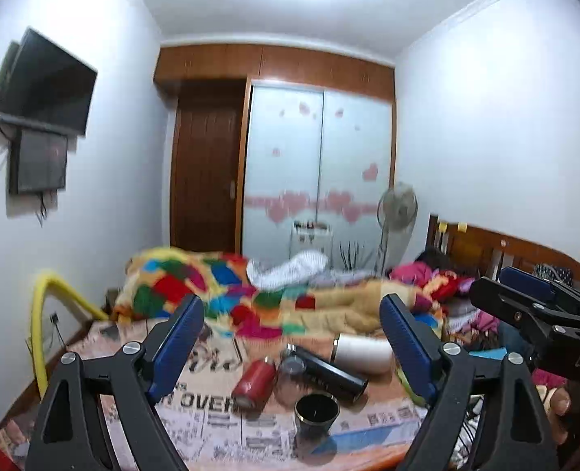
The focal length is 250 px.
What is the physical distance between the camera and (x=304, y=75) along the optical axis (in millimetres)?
2084

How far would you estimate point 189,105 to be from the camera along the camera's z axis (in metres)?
2.584

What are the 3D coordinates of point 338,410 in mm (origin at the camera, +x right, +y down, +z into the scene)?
(77, 284, 328)

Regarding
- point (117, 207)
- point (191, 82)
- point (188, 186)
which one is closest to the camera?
point (117, 207)

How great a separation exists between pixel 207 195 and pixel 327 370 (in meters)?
2.695

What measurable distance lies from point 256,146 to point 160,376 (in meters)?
2.340

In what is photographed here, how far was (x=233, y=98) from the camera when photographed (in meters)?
2.596

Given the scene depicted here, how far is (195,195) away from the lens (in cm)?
281.2

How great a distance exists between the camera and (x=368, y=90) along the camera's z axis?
2.182 m

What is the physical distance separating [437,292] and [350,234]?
141.6 centimetres

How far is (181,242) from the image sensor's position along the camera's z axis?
2909mm

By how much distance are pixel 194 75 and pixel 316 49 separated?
1.259 meters

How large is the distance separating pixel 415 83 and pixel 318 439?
259.2 centimetres

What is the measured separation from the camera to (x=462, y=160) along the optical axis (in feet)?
4.476

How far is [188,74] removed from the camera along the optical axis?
193.8 centimetres

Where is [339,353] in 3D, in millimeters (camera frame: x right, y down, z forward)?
(109, 264, 507)

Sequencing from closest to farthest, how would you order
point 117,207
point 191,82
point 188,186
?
1. point 117,207
2. point 191,82
3. point 188,186

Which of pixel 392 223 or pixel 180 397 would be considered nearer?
pixel 180 397

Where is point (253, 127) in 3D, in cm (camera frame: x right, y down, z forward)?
(-34.1, -101.0, 217.8)

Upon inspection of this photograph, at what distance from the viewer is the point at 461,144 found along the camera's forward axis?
53.58 inches

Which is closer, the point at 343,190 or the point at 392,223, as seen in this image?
the point at 392,223

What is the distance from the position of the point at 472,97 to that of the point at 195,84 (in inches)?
98.71

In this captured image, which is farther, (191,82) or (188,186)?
(188,186)
